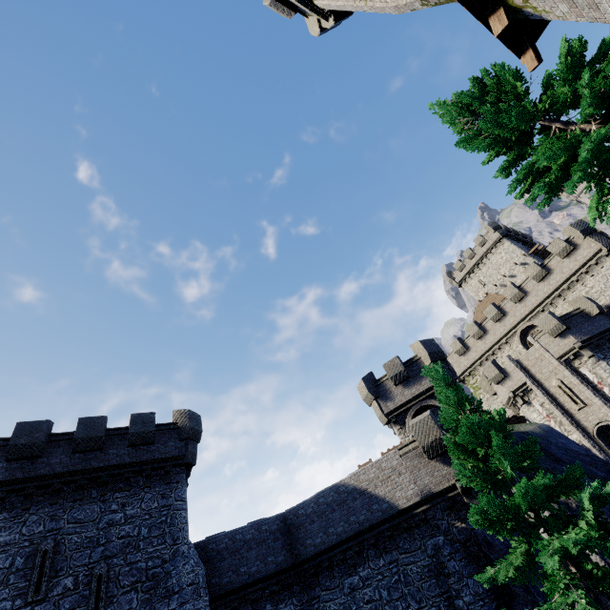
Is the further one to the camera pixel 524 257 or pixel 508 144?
pixel 524 257

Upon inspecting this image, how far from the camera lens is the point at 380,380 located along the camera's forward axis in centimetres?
2364

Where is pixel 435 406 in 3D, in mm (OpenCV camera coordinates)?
(9198, 7176, 21562)

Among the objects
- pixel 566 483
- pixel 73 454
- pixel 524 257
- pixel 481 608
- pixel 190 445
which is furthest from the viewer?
pixel 524 257

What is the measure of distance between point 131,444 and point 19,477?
15.1 feet

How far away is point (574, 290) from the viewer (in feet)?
96.9

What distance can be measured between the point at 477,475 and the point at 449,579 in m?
6.84

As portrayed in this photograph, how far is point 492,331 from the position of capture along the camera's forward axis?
35469 mm

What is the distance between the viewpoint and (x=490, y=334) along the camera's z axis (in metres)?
35.6

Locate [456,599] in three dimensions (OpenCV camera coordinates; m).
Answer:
(6.43, 12.55, 12.98)

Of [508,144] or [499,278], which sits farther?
[499,278]

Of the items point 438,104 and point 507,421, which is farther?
point 507,421

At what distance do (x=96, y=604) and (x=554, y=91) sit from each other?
25758 millimetres

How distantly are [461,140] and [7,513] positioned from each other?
26066mm

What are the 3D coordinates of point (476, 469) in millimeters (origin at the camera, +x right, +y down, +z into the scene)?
(6280, 6035, 11195)

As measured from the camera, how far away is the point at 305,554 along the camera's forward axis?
1712 cm

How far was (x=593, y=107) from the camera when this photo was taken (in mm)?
8656

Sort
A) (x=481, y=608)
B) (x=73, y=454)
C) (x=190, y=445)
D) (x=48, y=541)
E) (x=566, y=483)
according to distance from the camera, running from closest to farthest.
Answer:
1. (x=566, y=483)
2. (x=481, y=608)
3. (x=48, y=541)
4. (x=73, y=454)
5. (x=190, y=445)

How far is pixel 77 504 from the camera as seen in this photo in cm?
1490

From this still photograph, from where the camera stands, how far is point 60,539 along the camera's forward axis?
45.2ft

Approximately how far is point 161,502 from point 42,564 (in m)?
4.85

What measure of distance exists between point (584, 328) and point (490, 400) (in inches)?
524

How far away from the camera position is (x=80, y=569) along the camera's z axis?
1337cm
